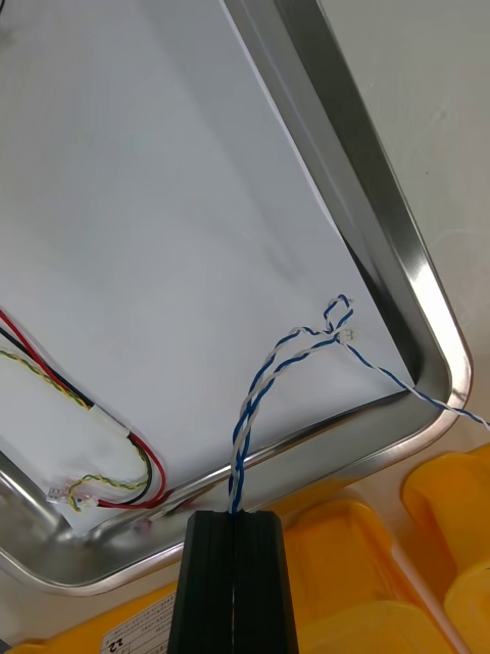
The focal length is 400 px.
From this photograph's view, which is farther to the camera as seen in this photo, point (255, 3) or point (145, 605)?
point (145, 605)

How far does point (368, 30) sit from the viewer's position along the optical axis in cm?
14.8

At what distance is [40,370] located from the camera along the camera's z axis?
199mm

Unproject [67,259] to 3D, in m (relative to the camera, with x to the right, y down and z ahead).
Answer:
(-0.074, -0.030, 0.177)

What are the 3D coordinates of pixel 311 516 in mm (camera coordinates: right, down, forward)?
(44, 112, 236)

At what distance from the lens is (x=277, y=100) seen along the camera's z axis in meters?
0.152

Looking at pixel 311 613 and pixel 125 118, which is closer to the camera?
pixel 125 118

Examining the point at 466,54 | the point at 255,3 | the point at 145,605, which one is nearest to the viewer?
the point at 255,3

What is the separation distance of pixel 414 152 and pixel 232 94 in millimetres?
78

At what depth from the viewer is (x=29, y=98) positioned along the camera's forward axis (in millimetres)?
153

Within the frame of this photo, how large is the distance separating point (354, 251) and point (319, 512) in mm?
154

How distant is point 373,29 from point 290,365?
0.141m

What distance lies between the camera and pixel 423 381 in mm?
187

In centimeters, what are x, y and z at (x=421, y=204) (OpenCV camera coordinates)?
(8.0, -5.3, 17.3)

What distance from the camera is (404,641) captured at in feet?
0.594

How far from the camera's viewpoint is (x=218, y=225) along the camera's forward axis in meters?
0.172

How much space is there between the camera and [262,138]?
0.158 m

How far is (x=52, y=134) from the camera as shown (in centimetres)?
15.7

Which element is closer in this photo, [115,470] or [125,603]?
[115,470]

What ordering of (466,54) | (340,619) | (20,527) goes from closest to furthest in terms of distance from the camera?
(466,54) → (340,619) → (20,527)

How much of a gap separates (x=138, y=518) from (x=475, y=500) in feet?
0.590

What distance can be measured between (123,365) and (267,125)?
12.6 centimetres

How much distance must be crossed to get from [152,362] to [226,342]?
0.038 metres
